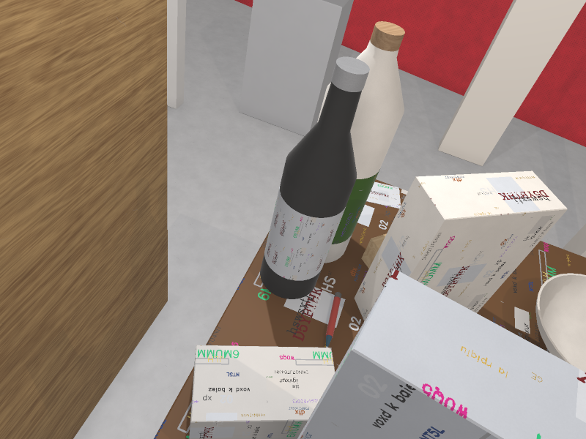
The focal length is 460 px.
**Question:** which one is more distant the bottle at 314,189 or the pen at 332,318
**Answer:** the pen

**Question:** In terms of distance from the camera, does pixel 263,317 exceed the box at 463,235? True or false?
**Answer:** true

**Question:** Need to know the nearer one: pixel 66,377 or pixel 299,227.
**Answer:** pixel 299,227

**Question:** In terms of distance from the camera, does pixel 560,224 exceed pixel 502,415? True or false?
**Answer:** true

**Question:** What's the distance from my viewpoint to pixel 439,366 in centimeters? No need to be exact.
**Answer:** approx. 19 centimetres

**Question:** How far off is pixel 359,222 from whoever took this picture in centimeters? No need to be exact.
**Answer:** approx. 70 centimetres

